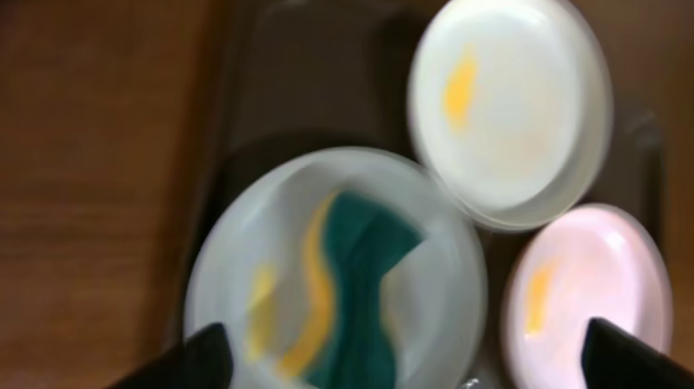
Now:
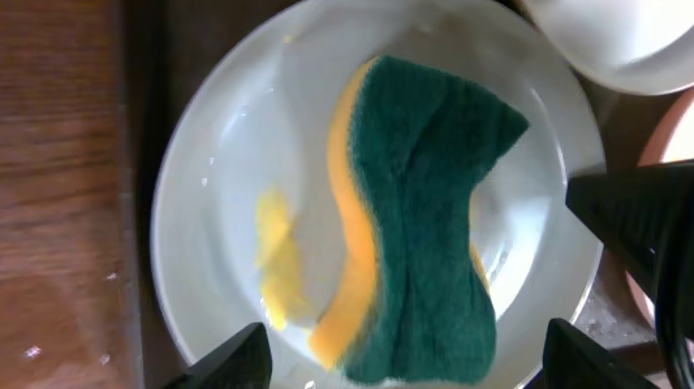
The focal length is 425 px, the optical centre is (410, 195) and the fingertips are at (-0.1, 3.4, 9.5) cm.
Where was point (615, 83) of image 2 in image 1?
[488, 223]
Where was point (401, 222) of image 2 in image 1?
[344, 288]
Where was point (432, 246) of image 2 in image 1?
[361, 306]
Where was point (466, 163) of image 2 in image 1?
[382, 257]
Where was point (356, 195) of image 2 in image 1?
[321, 268]
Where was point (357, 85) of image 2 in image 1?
[326, 205]
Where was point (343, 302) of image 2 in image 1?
[303, 340]
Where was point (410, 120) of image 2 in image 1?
[353, 228]
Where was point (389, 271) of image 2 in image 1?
[337, 315]
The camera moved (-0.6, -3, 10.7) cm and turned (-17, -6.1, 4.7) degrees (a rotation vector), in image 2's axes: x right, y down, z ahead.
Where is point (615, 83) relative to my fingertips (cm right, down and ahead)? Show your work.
Same point in image 1: (488, 223)
Lens distortion: small
Without the rotation = (488, 223) rotated by (17, 6.1, -4.7) degrees = (536, 85)
Shift in x = 536 - 615 = -79 px
Pixels from centre = 536 - 410 = 126 px
Depth = (focal length × move right - pixels from centre × move ahead) / shift = (425 × (-0.6) - 126 × 10.7) / (-79) = (-255 - 1348.2) / (-79) = -1603.2 / (-79) = 20.3 cm
Right of the camera = (x - centre x) × depth / focal length = (615 - 410) × 20.3 / 425 = 9.8 cm
Down from the camera = (y - centre y) × depth / focal length = (83 - 195) × 20.3 / 425 = -5.3 cm
From the fingertips = (right, down, depth) - fingertips = (9.8, -5.3, 20.3) - (-0.1, 3.4, 9.5) = (9.9, -8.7, 10.8) cm
Between the fingers? no
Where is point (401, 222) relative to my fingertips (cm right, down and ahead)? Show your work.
Same point in image 1: (344, 288)
Lens distortion: small
Without the rotation = (344, 288) rotated by (17, 6.1, -4.7) degrees = (393, 163)
Shift in y = 163 - 222 = -59 px
Pixels from centre = 163 - 195 = -32 px
Depth = (focal length × move down - pixels from centre × move ahead) / shift = (425 × (-3) - (-32) × 10.7) / (-59) = (-1275 - (-342.4)) / (-59) = -932.6 / (-59) = 15.8 cm
Right of the camera = (x - centre x) × depth / focal length = (401 - 410) × 15.8 / 425 = -0.3 cm
Down from the camera = (y - centre y) × depth / focal length = (222 - 195) × 15.8 / 425 = 1.0 cm
From the fingertips = (right, down, depth) - fingertips = (-0.3, 1.0, 15.8) - (-0.1, 3.4, 9.5) = (-0.2, -2.4, 6.3) cm
Between the fingers? no
